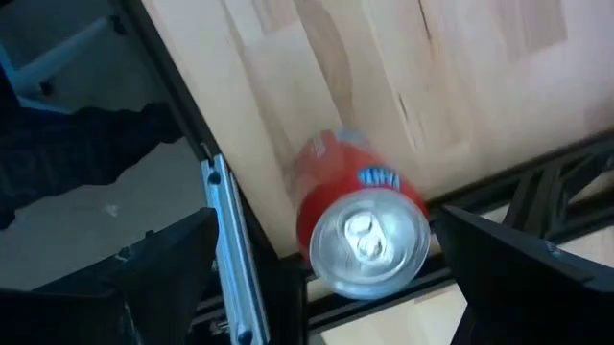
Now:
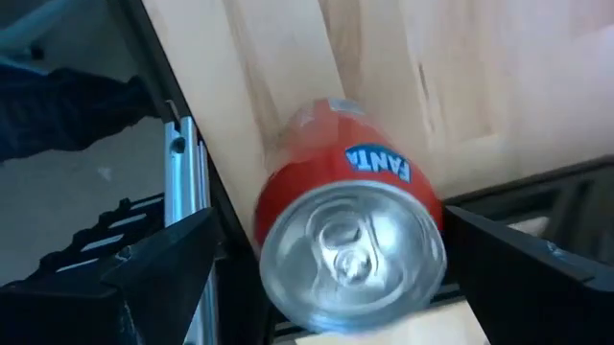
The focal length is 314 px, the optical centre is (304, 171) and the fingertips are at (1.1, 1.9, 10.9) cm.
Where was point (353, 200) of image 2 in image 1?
[364, 204]
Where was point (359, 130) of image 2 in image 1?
[362, 156]
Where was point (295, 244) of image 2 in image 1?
[330, 238]
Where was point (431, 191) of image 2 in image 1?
[416, 194]
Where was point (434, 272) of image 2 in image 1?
[423, 249]
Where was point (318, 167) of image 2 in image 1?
[338, 184]
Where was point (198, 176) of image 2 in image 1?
[233, 201]
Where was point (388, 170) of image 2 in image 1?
[385, 182]
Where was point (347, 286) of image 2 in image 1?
[367, 262]
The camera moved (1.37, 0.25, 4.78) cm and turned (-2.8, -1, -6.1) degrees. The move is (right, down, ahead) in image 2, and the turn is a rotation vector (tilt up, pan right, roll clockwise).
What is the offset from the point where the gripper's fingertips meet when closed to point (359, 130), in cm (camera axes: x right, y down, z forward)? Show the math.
Match in image 1: (362, 156)
Lens distortion: small
With the camera's turn undone = (362, 156) rotated by (2.8, 1, 6.1) degrees = (370, 147)
Parallax in y = 147 - 130 = 17 px
Pixels from centre = 147 - 171 = -24 px
Depth = (focal length * move down - pixels from centre * move ahead) / parallax = (314 * 0.25 - (-24) * 4.78) / 17 = (78.5 - (-114.72)) / 17 = 193.22 / 17 = 11.4 cm
Right of the camera = (x - centre x) * depth / focal length = (359 - 304) * 11.4 / 314 = 2.0 cm
Down from the camera = (y - centre y) * depth / focal length = (130 - 171) * 11.4 / 314 = -1.5 cm
Offset = (right, down, depth) - fingertips = (2.0, -1.5, 11.4) - (1.1, 1.9, 10.9) = (0.9, -3.4, 0.5) cm
Between the fingers? no
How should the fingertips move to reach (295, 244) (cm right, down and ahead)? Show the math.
Match in image 1: (330, 238)
Lens distortion: small
With the camera's turn undone = (330, 238) rotated by (2.8, 1, 6.1) degrees = (329, 225)
Parallax in x = 329 - 295 = 34 px
Pixels from centre = 329 - 304 = 25 px
Depth = (focal length * move right - pixels from centre * move ahead) / parallax = (314 * 1.37 - 25 * 4.78) / 34 = (430.18 - 119.5) / 34 = 310.68 / 34 = 9.1 cm
Right of the camera = (x - centre x) * depth / focal length = (295 - 304) * 9.1 / 314 = -0.3 cm
Down from the camera = (y - centre y) * depth / focal length = (244 - 171) * 9.1 / 314 = 2.1 cm
Offset = (right, down, depth) - fingertips = (-0.3, 2.1, 9.1) - (1.1, 1.9, 10.9) = (-1.4, 0.2, -1.8) cm
Between the fingers? yes
